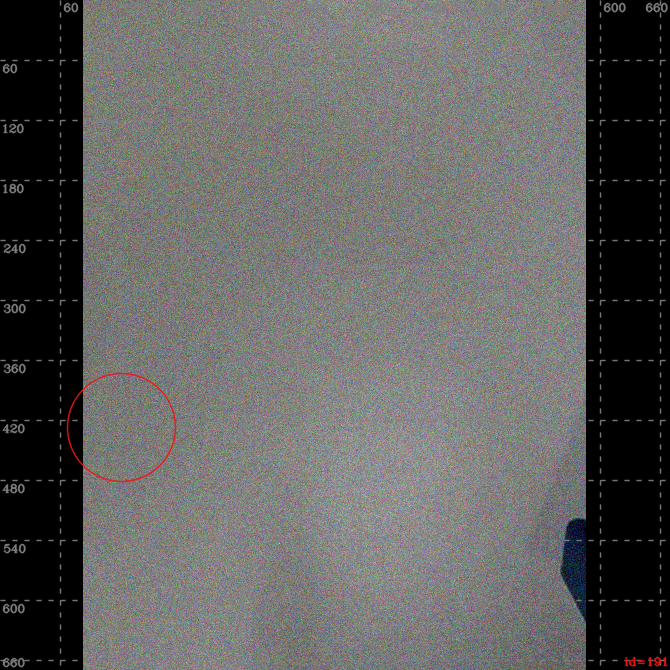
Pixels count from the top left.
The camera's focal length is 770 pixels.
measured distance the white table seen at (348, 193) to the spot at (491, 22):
12.2 centimeters
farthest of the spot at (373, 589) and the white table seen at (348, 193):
the white table seen at (348, 193)
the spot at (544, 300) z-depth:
35.7 centimeters
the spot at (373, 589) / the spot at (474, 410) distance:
9.0 centimeters
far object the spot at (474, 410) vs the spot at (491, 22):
the spot at (491, 22)
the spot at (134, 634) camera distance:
33.5 centimeters
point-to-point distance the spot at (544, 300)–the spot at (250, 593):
18.7 centimeters
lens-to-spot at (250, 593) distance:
33.3 centimeters
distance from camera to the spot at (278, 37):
42.3 centimeters
